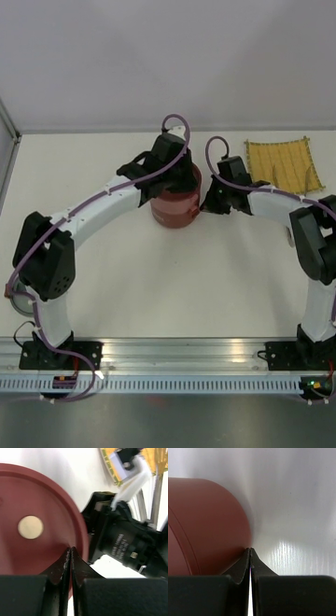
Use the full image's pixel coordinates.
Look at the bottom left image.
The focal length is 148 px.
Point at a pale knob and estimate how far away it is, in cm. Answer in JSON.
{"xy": [30, 526], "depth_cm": 14.3}
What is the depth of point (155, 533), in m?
0.160
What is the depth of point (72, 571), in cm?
8.8
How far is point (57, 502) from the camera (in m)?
0.148
